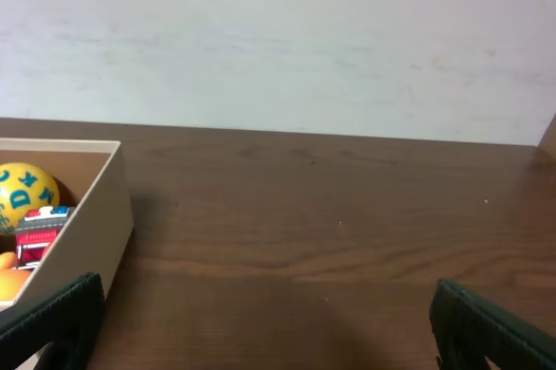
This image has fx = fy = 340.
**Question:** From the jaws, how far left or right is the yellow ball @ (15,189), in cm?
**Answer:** Left 19.9 cm

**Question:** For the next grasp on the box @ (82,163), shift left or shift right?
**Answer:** Left

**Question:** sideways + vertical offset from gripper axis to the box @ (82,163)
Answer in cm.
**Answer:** Left 17.0 cm, then down 4.9 cm

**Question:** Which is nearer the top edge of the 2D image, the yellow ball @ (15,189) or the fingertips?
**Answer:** The yellow ball @ (15,189)

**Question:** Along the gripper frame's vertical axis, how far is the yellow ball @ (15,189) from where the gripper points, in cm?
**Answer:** Down 5.0 cm

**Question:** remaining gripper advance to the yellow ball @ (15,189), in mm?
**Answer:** Approximately 171 mm

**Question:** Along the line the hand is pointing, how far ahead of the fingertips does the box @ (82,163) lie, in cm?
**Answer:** Approximately 22.5 cm

